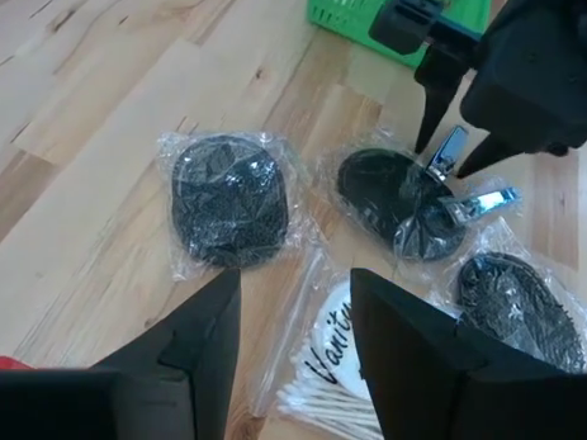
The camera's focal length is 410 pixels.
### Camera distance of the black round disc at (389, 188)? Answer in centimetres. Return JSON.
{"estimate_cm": 28.6}

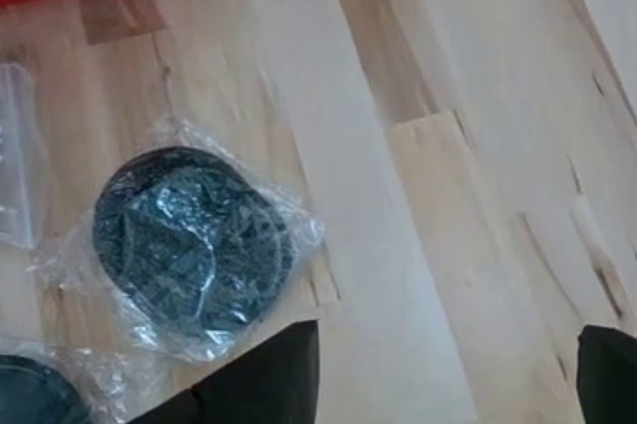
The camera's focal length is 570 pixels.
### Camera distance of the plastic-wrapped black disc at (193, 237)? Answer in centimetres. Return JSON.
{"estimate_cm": 25.3}

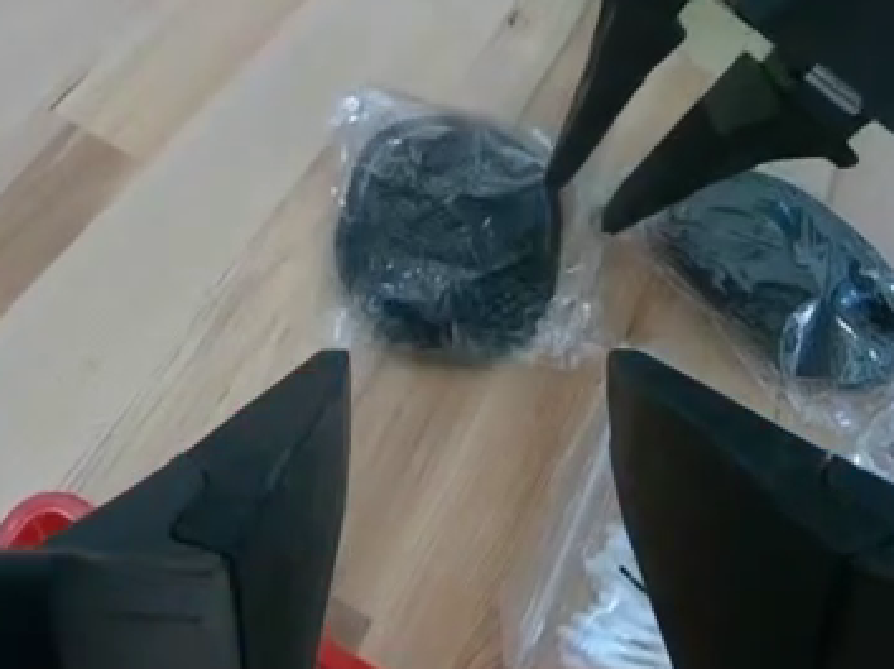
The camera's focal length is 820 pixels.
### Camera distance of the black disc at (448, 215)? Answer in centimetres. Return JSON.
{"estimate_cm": 26.9}

